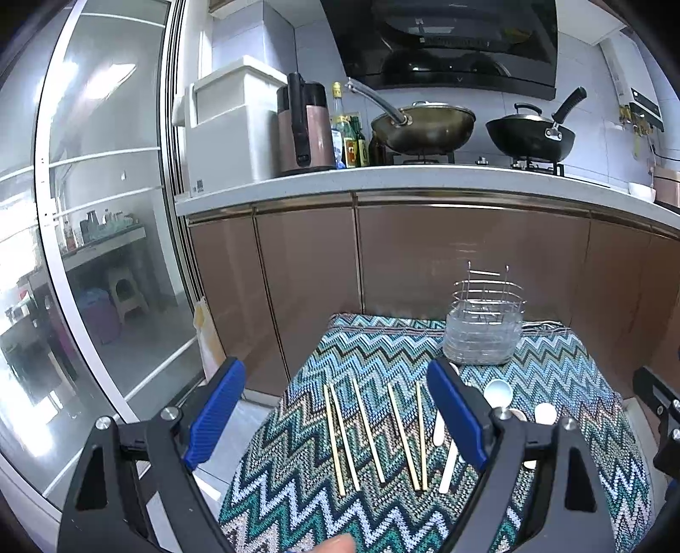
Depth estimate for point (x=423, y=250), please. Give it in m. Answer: 0.529 meters
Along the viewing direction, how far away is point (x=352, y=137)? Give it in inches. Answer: 31.9 inches
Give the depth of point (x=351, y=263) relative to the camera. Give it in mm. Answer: 592 millimeters
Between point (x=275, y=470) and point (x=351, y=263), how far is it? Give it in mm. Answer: 448 millimeters
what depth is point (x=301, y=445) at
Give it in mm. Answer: 303 millimeters
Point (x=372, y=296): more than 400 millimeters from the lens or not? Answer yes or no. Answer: yes
